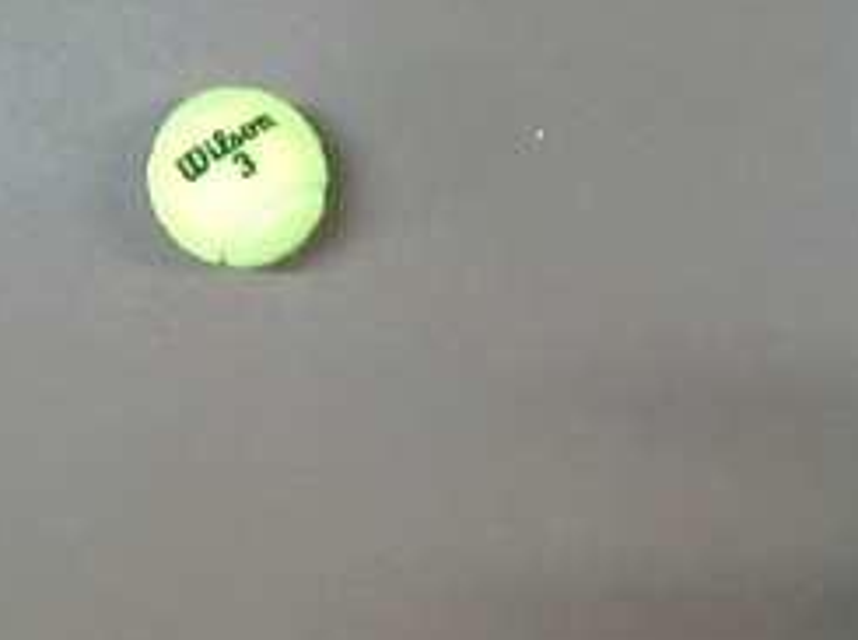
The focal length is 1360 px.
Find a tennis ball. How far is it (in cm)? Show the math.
Position in the image: (239, 173)
Edge pixels: (148, 176), (327, 176)
Size in the image = 327 − 148 = 179 px
Physical size ≈ 6.7 cm
Depth = focal length × physical size ÷ size in the image = 1360 × 6.7 ÷ 179 = 50.9 cm
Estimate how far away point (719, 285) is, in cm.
57.7
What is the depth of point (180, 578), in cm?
59.9
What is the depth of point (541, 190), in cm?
56.8
